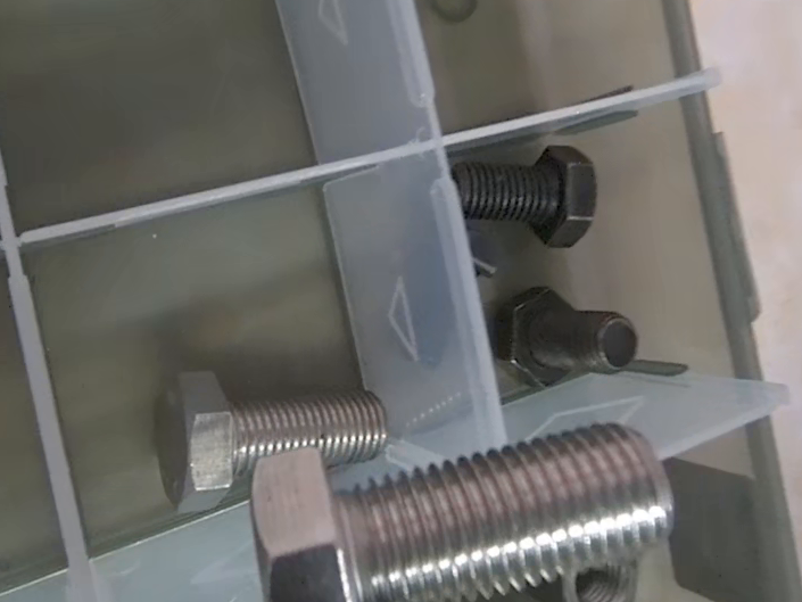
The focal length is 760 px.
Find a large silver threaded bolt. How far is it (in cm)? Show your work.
Pixel: (544, 508)
Endpoints: (262, 570), (670, 521)
Span in pixels = sqrt((670 - 262)^2 + (570 - 521)^2) = 411 px
True span ≈ 5.0 cm
Distance from the camera = focal length * true span / span in pixels = 760 * 5.0 / 411 = 9.2 cm
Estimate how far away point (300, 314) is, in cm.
18.2
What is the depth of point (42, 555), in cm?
16.0
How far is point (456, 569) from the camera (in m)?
0.089
